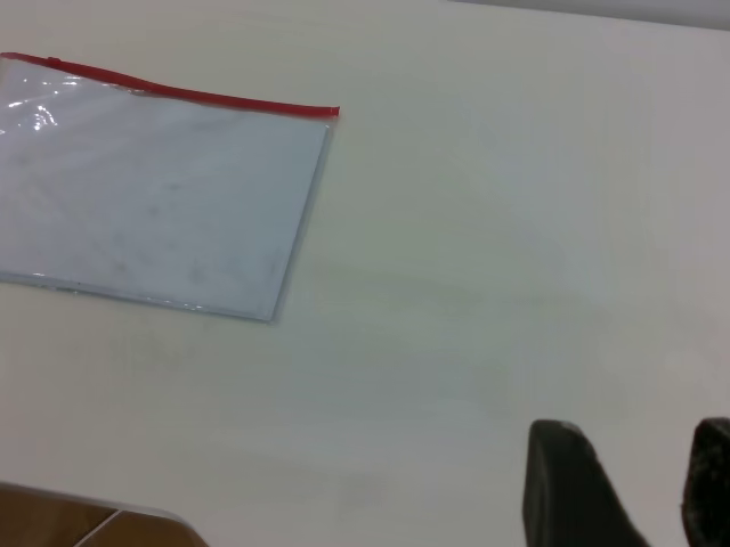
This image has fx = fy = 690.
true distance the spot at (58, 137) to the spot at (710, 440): 25.2 in
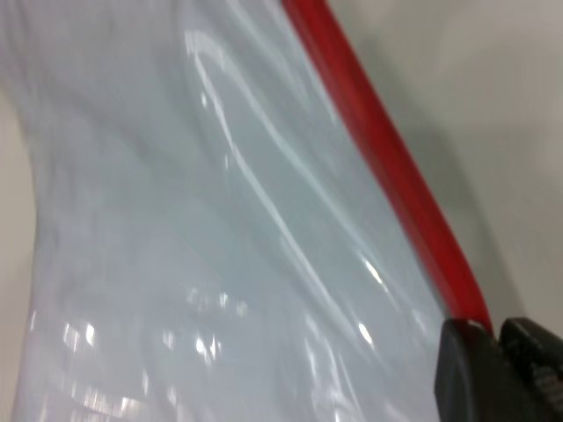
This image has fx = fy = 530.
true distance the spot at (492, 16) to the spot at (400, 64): 1.4 in
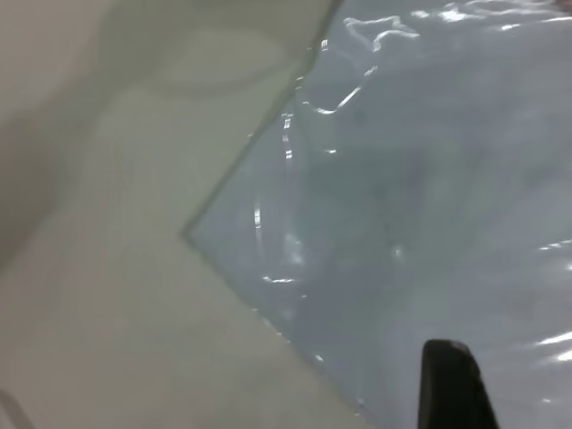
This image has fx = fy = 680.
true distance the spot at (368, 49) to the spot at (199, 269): 6.2 in
